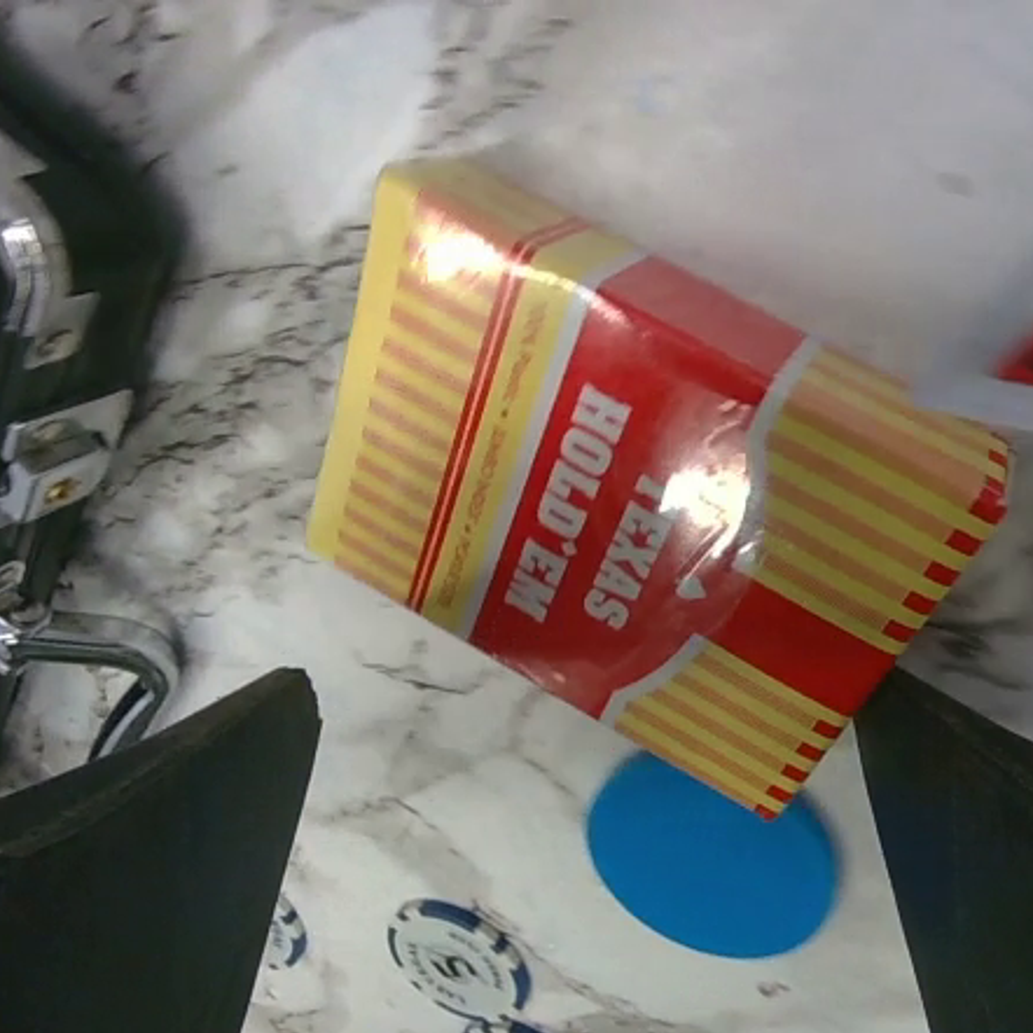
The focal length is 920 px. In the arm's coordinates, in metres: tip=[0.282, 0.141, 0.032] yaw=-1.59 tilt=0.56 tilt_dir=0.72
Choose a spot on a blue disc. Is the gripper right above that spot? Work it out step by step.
Blue disc: at (725, 882)
Spot straight below the gripper: (583, 687)
Error right in the picture ≈ 0.021 m
Error up in the picture ≈ -0.053 m
Picture right, in the arm's axes = (cos(yaw), sin(yaw)) = (cos(-1.59), sin(-1.59)) = (-0.019, -1.000)
Picture up, in the arm's axes = (-sin(yaw), cos(yaw)) = (1.000, -0.019)
Move = error right × picture right + error up × picture up = 0.021 × (-0.019, -1.000) + (-0.053) × (1.000, -0.019) = (-0.053, -0.020) m
New position = tip + move = (0.282, 0.141) + (-0.053, -0.020) = (0.229, 0.121) m
Distance to move = √((-0.053)² + (-0.020)²) = 0.057 m
Lined up (within 0.02 m)? 0.057 ≥ 0.02, so no
